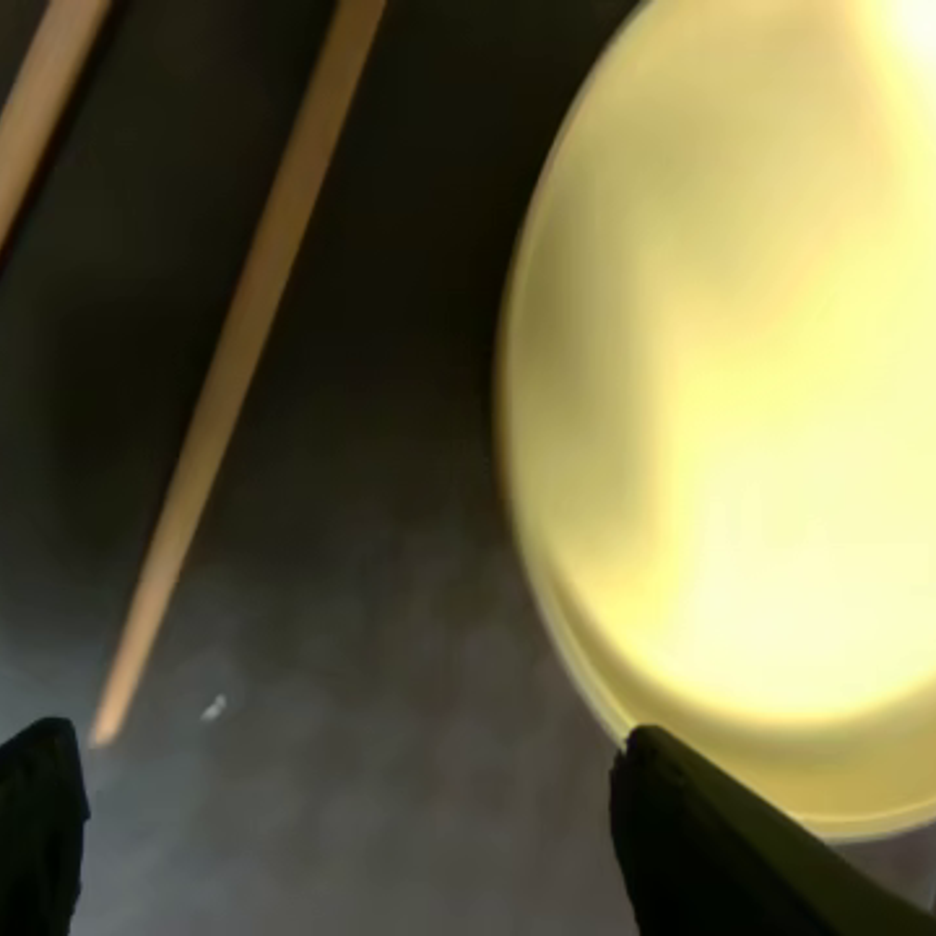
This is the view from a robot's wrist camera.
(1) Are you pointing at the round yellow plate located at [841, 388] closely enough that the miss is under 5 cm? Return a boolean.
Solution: false
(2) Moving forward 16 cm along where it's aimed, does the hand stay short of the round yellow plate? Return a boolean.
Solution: false
